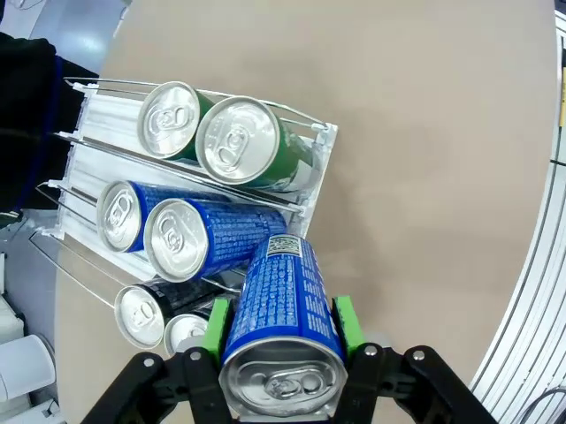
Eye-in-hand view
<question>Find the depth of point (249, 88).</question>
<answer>Depth: 13 in.</answer>
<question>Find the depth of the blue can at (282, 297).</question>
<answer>Depth: 5 in.</answer>
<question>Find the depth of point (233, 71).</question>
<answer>Depth: 13 in.</answer>
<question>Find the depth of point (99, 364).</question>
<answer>Depth: 16 in.</answer>
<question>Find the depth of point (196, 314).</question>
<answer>Depth: 8 in.</answer>
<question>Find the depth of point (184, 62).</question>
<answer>Depth: 14 in.</answer>
